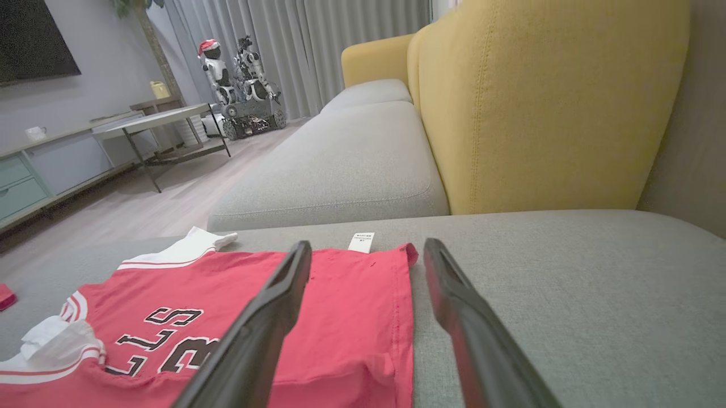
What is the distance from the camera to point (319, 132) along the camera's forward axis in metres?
1.006

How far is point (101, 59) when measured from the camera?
7.726 ft

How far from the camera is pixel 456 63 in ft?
1.485

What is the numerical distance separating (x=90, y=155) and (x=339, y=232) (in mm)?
2553

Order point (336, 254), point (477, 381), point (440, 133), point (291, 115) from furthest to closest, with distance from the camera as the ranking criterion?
point (291, 115)
point (440, 133)
point (336, 254)
point (477, 381)

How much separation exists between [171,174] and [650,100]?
2.746 meters

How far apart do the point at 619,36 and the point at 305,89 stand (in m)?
3.600

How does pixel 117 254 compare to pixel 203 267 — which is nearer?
pixel 203 267

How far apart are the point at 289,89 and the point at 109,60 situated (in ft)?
5.743

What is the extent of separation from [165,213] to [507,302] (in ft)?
6.012

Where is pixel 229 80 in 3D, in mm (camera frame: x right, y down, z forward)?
(-1583, -1737, 3258)

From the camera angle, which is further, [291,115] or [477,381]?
[291,115]

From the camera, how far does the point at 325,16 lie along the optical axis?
304.2 cm

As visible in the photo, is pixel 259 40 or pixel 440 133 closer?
pixel 440 133

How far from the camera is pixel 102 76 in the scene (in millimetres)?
2362

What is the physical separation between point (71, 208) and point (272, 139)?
5.480 ft

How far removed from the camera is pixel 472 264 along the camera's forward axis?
0.972 ft

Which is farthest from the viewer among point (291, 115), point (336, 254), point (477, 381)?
point (291, 115)

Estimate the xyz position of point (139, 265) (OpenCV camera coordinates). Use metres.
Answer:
(-0.310, 0.053, 0.380)

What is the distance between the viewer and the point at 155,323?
28.4cm

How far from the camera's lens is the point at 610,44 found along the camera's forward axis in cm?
34.0

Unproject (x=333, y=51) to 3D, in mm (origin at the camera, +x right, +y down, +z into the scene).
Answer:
(-351, -2038, 3207)

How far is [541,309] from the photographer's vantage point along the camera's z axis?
0.237m
